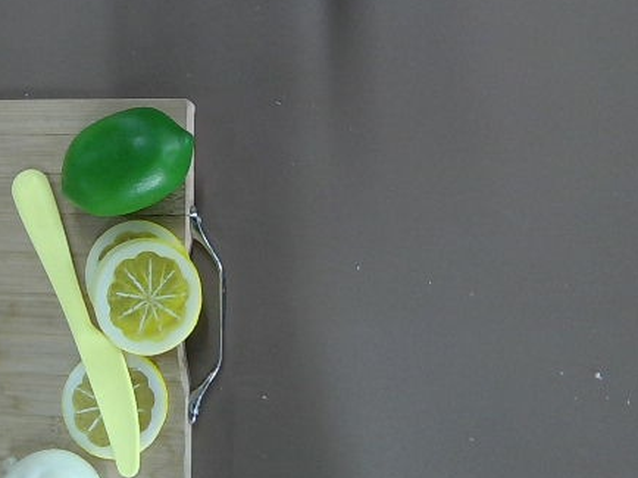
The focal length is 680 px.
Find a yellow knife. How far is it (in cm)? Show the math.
Location: (37, 209)
Edges: (27, 171), (139, 461)
Apparent span = √((139 − 27)² + (461 − 171)²) = 311 px
Actual span ≈ 16.7 cm
Distance = focal length × actual span ÷ apparent span = 680 × 16.7 ÷ 311 = 36.5 cm
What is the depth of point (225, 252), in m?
0.384
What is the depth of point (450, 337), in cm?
36.7
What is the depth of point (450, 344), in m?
0.367
